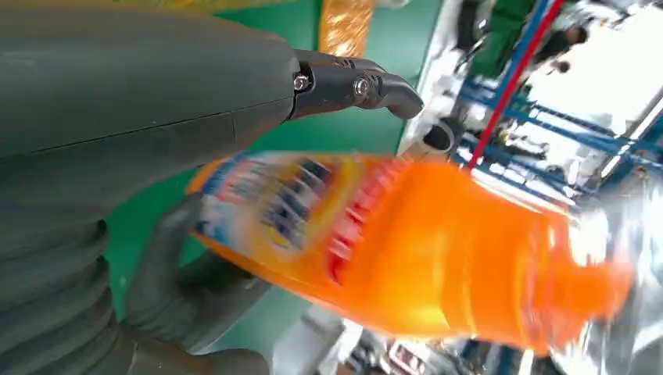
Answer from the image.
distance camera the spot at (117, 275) approx. 34.9 centimetres
